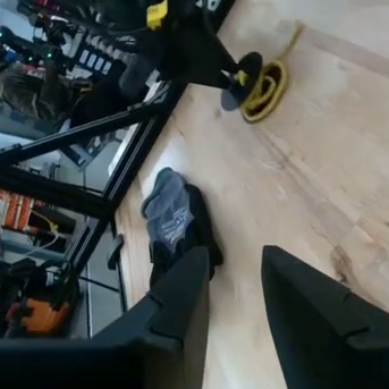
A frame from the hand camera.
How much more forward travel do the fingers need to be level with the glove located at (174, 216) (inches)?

13 inches

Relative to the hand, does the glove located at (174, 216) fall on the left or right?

left

